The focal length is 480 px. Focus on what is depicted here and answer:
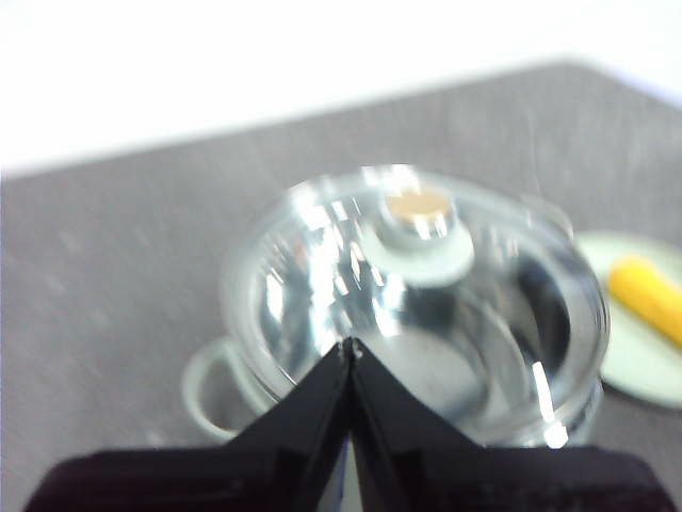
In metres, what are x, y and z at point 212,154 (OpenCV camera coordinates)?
(-0.205, -0.154, 0.728)

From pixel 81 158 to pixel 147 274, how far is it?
1.009 feet

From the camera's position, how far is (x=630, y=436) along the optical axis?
38.3 centimetres

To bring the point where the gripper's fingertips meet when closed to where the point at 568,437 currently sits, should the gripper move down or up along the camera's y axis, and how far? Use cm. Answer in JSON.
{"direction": "down", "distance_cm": 7.4}

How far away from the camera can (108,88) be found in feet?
2.259

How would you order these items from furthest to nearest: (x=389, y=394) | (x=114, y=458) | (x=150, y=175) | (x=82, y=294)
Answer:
(x=150, y=175)
(x=82, y=294)
(x=389, y=394)
(x=114, y=458)

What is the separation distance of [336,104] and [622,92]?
51.0 cm

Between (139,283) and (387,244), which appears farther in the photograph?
(139,283)

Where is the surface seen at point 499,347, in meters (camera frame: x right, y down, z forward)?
(0.127, 0.076, 0.409)

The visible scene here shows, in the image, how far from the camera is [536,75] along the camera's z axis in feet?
3.026

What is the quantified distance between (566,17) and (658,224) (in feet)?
1.891

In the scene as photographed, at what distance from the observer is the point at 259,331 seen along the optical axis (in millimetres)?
302

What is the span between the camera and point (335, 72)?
82.5 cm

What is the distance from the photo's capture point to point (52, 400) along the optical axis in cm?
41.4

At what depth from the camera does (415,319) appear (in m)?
0.454

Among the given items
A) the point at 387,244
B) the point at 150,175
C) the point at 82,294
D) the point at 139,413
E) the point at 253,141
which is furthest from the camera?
the point at 253,141

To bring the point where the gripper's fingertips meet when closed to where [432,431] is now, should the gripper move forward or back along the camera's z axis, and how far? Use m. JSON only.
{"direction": "back", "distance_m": 0.050}

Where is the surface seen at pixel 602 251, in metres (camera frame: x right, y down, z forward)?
(0.273, -0.006, 0.523)

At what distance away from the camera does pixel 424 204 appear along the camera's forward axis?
11.18 inches

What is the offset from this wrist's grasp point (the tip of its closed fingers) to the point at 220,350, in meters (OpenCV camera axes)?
(-0.081, 0.032, 0.173)

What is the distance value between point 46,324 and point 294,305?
27.9cm

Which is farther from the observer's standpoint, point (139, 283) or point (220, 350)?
point (139, 283)

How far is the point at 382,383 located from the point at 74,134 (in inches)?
29.73

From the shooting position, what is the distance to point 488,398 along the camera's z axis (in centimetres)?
40.1

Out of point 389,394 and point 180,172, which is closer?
point 389,394

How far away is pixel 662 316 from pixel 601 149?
0.356m

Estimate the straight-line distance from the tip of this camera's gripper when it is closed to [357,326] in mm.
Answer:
309
